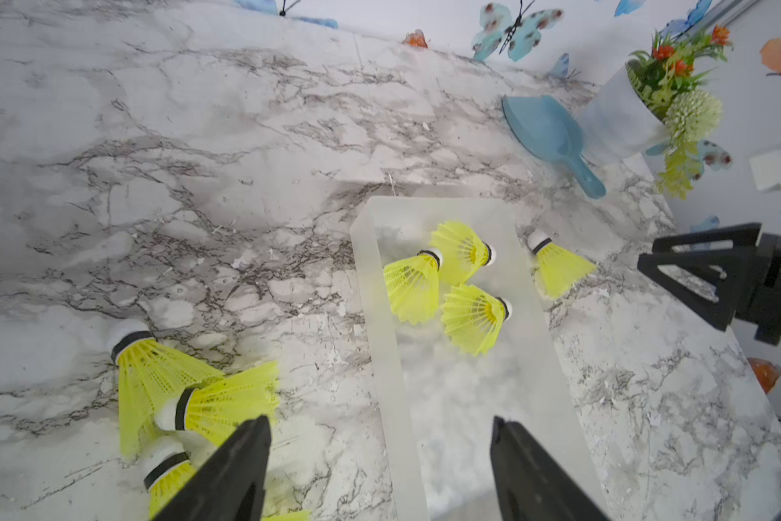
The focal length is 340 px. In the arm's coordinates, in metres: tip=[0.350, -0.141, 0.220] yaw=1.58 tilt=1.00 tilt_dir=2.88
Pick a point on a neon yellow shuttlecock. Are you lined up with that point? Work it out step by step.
Neon yellow shuttlecock: pixel (475, 313)
Going straight down, the gripper lands at: (277, 430)
Gap right in the picture ~ 0.174 m
Gap up in the picture ~ 0.096 m
Picture right, in the arm's axes = (cos(yaw), sin(yaw)) = (cos(1.58), sin(1.58)) = (-0.009, 1.000)
Picture up, in the arm's axes = (-sin(yaw), cos(yaw)) = (-1.000, -0.009)
Move = gap right * picture right + gap up * picture up = 0.174 * (-0.009, 1.000) + 0.096 * (-1.000, -0.009) = (-0.098, 0.173) m
New position = tip + move = (0.350, -0.141) + (-0.098, 0.173) = (0.252, 0.032) m
Distance to move = sqrt((-0.098)**2 + 0.173**2) = 0.199 m
Lined up (within 0.02 m)? 0.199 >= 0.02, so no
